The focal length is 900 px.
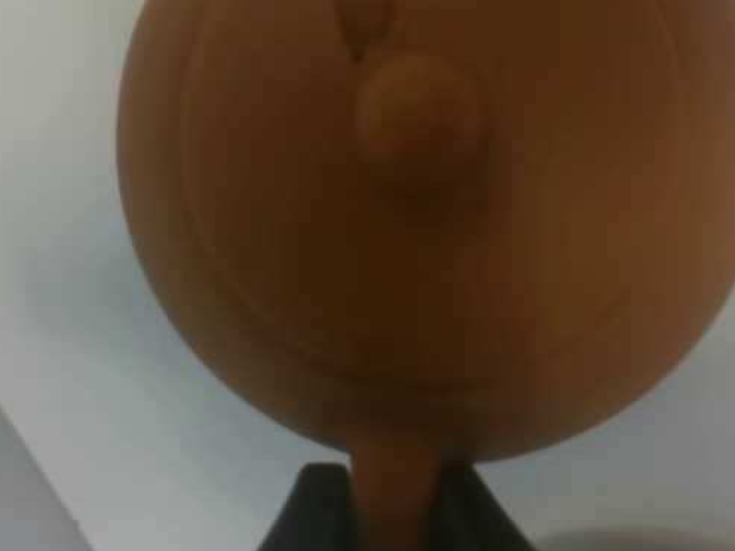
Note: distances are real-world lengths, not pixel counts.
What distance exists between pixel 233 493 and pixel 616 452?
0.399ft

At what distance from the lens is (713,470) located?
0.214 meters

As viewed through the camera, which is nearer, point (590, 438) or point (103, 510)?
point (590, 438)

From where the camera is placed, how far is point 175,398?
0.275m

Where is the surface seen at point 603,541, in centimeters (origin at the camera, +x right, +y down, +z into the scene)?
(6.1, 6.9, 23.5)

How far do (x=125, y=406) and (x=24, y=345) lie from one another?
3.9 centimetres

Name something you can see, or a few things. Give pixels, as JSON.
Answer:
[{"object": "teapot", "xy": [444, 170]}]

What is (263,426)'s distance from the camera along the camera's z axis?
26.6 cm

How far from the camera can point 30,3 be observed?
0.236 m

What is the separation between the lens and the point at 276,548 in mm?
95

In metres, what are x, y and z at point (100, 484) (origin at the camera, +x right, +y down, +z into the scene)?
(-0.089, 0.070, 0.304)

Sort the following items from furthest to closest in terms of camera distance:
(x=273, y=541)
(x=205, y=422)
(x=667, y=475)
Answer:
(x=205, y=422)
(x=667, y=475)
(x=273, y=541)

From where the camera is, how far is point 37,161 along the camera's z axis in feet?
0.845

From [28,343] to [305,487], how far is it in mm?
205

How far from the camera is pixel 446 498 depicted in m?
0.106

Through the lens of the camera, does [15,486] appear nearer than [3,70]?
No

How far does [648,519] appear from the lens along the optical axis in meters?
0.227

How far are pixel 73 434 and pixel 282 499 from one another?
76 mm
